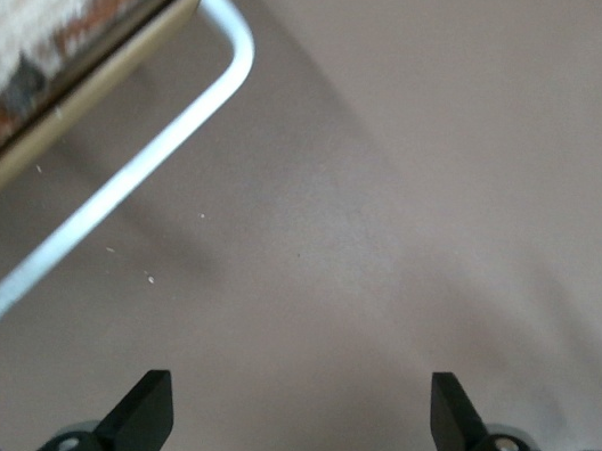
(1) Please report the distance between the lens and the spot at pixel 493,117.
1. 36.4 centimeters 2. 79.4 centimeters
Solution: 1.
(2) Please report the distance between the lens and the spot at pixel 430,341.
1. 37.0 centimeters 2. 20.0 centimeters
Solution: 1.
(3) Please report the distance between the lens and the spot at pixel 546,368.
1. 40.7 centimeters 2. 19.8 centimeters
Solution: 1.
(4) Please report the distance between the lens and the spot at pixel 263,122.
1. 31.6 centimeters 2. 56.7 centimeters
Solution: 1.
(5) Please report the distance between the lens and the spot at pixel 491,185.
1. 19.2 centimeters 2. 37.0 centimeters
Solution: 2.
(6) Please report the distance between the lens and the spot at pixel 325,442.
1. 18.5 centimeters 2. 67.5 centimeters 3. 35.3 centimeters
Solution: 3.
